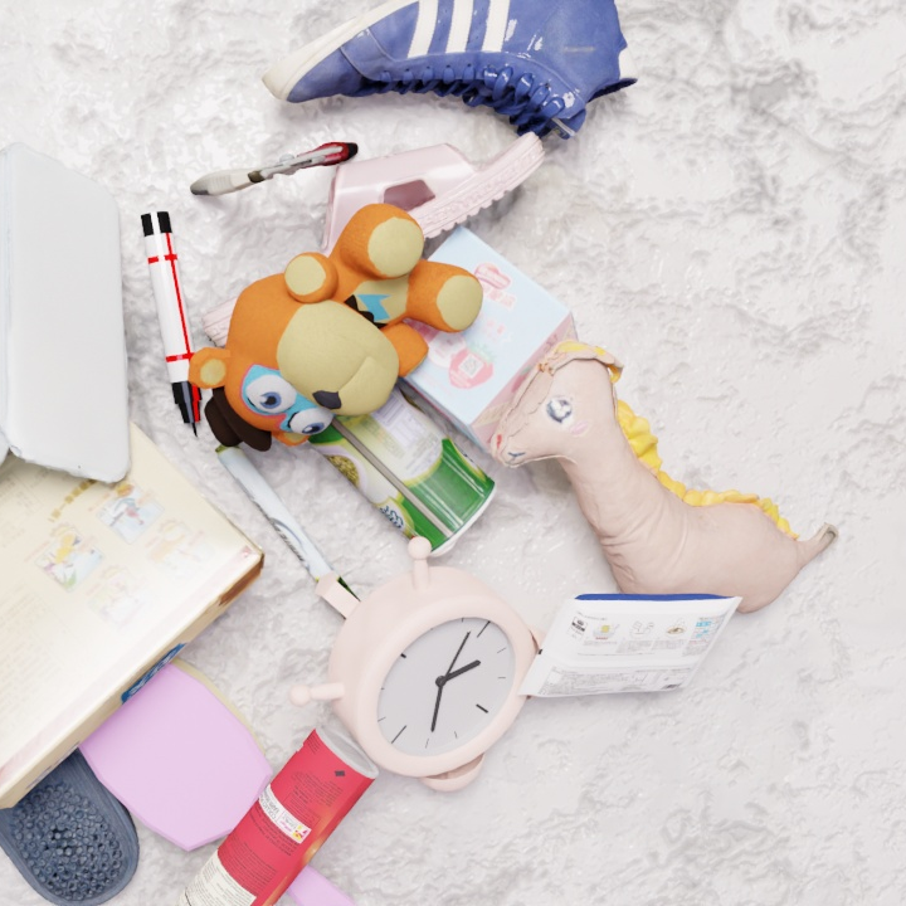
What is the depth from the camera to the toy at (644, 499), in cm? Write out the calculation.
Edge pixels: (516, 391), (780, 596)
Physical span across the view ≈ 21.7 cm
Apparent span = √((780 − 516)² + (596 − 391)²) = 334 px
Focal length ≈ 1150 px
Depth = focal length × physical span ÷ apparent span = 1150 × 21.7 ÷ 334 = 74.7 cm
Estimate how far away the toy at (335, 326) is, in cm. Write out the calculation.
Edge pixels: (215, 436), (464, 269)
Physical span across the view ≈ 17.2 cm
Apparent span = √((464 − 215)² + (436 − 269)²) = 300 px
Depth = focal length × physical span ÷ apparent span = 1150 × 17.2 ÷ 300 = 65.9 cm
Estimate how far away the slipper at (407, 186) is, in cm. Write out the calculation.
Edge pixels: (204, 318), (544, 151)
Physical span across the view ≈ 23.7 cm
Apparent span = √((544 − 204)² + (318 − 151)²) = 379 px
Depth = focal length × physical span ÷ apparent span = 1150 × 23.7 ÷ 379 = 71.9 cm
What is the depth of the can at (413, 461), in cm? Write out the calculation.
Edge pixels: (335, 419), (458, 539)
Physical span across the view ≈ 11.2 cm
Apparent span = √((458 − 335)² + (539 − 419)²) = 172 px
Depth = focal length × physical span ÷ apparent span = 1150 × 11.2 ÷ 172 = 74.9 cm
